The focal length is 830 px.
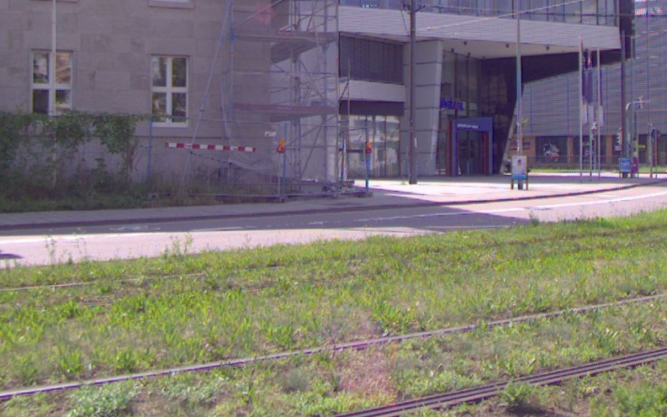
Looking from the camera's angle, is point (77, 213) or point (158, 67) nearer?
point (77, 213)

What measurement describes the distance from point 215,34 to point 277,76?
8.28 feet

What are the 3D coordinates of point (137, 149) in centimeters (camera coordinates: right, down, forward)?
(-555, -163, 2321)

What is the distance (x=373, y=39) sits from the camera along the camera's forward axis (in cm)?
5067

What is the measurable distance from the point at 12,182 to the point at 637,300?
14.4 m

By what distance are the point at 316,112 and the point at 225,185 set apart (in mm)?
3439

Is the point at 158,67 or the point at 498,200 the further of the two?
the point at 158,67

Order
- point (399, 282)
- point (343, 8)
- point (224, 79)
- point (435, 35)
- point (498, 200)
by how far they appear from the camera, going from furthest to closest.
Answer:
point (435, 35) → point (343, 8) → point (498, 200) → point (224, 79) → point (399, 282)

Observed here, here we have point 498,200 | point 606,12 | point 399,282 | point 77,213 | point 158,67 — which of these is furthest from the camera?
point 606,12

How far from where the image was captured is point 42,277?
29.8 feet

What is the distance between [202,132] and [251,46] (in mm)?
2882

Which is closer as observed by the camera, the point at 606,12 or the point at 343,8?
the point at 343,8

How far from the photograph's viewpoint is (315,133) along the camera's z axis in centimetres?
2329

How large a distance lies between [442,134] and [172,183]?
3924 cm

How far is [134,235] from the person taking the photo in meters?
14.0

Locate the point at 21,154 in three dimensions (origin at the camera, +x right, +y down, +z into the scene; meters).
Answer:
(-8.45, -1.41, 22.13)

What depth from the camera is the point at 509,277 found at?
9256 mm

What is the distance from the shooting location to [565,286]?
28.1ft

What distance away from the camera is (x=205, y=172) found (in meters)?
23.9

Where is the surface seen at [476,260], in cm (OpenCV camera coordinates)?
(174, 60, 1030)

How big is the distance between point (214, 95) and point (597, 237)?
13223 millimetres

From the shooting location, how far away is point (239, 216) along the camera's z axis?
1804cm

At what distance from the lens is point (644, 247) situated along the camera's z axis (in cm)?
1237
